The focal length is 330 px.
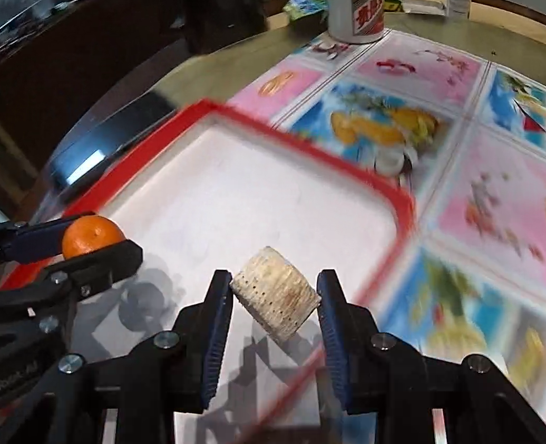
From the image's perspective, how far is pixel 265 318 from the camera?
0.100 metres

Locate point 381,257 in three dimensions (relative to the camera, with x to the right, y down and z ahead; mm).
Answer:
(68, 23, 196)

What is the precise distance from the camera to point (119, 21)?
3.041 feet

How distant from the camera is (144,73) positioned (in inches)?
19.16

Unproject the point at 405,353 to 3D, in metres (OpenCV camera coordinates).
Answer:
(0.034, 0.034, 0.074)

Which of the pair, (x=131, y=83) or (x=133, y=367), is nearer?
(x=133, y=367)

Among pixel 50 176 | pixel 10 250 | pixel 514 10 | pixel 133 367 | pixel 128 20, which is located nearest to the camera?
pixel 133 367

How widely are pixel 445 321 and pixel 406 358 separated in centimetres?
12.1

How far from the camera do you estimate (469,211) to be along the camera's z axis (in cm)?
20.5

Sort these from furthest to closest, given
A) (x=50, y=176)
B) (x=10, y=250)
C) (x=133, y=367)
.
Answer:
(x=50, y=176) → (x=10, y=250) → (x=133, y=367)

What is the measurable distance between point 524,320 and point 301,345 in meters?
0.144

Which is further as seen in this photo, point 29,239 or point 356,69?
point 356,69

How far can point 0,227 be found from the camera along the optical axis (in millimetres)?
124

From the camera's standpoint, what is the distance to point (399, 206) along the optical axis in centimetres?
18.9

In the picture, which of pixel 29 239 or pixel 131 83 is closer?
pixel 29 239

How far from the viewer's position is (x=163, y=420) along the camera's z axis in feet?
0.181

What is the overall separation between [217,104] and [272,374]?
0.213 metres

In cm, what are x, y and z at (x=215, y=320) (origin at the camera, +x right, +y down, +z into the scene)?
(-1.7, 2.9, 9.1)

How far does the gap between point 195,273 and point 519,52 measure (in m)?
0.506

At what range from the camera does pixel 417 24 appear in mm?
387

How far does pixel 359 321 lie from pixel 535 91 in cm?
38.4

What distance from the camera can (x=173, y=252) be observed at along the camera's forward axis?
0.720ft

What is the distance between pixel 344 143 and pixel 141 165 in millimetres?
172
